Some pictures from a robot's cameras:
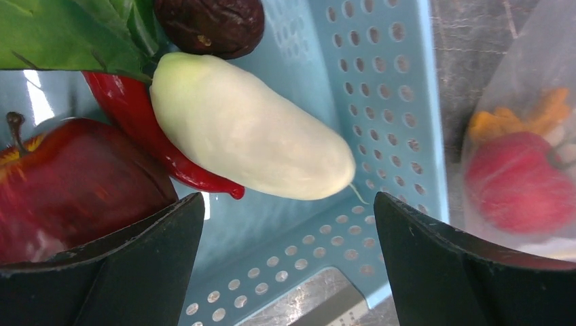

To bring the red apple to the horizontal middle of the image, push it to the left.
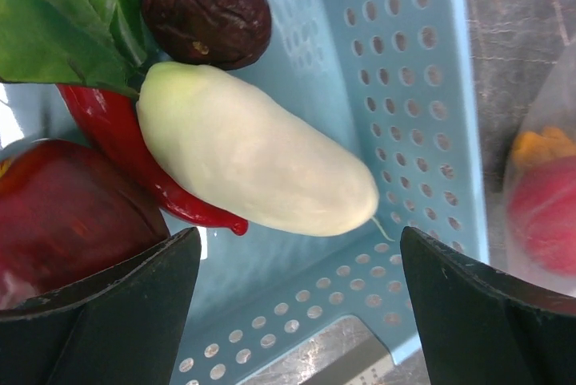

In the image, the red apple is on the right.
